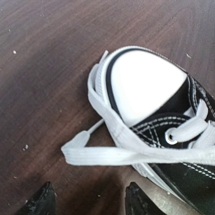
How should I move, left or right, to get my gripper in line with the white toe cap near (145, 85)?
Right
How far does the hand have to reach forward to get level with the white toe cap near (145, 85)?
28 mm
